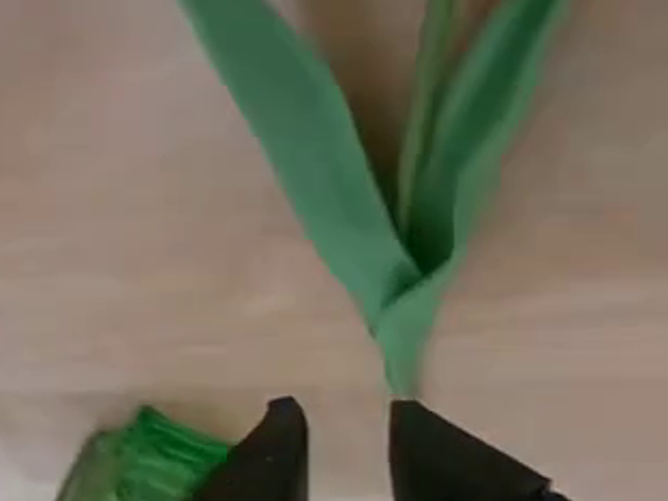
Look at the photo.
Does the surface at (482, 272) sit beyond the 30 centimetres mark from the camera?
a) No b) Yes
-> a) No
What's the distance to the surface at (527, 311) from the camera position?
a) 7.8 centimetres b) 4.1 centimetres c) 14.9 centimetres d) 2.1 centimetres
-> c) 14.9 centimetres
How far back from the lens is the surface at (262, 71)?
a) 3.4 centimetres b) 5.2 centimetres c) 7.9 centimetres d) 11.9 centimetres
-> d) 11.9 centimetres
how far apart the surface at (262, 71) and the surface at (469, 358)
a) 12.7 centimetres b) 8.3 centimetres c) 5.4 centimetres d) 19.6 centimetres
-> b) 8.3 centimetres
